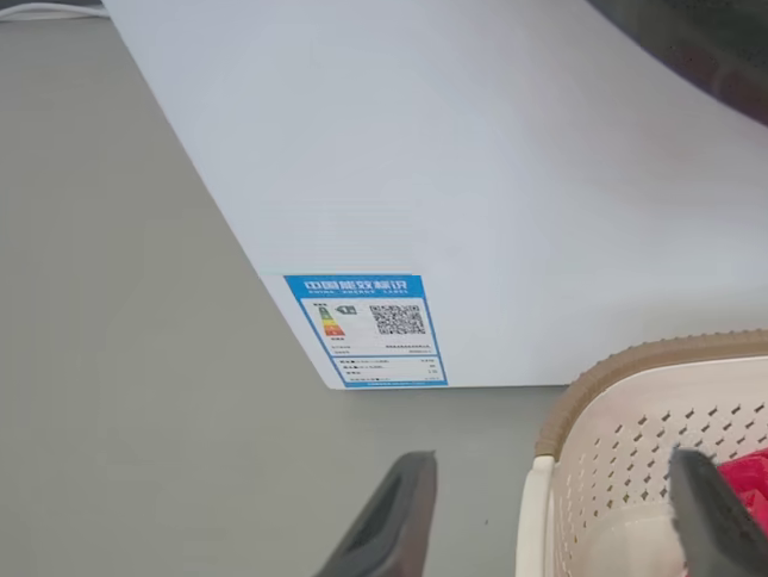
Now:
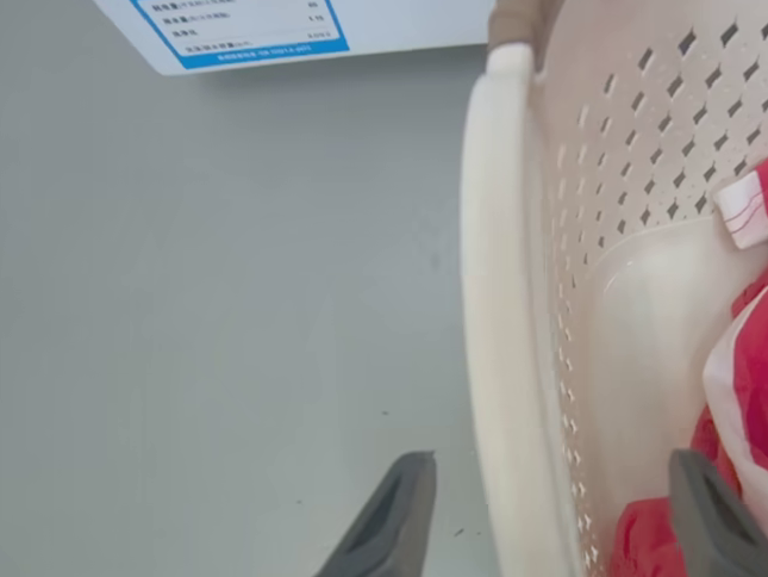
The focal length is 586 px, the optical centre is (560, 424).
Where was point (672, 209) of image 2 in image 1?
[644, 494]
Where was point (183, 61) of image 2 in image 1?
[346, 383]
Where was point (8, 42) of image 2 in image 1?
[226, 349]
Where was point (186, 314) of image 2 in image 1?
[313, 539]
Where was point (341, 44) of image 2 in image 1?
[443, 382]
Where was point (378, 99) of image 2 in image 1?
[460, 408]
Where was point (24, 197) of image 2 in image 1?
[219, 450]
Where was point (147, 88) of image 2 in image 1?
[312, 389]
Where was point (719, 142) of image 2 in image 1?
hidden
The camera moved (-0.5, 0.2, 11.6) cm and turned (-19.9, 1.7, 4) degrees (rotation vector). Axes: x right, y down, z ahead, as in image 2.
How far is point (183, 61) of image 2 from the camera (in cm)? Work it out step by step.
Match in image 1: (346, 383)
Lens distortion: too large to triangulate
Depth ≈ 23.1 cm
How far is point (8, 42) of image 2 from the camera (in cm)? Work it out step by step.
Match in image 1: (226, 349)
Lens distortion: too large to triangulate
Depth ≈ 25.4 cm
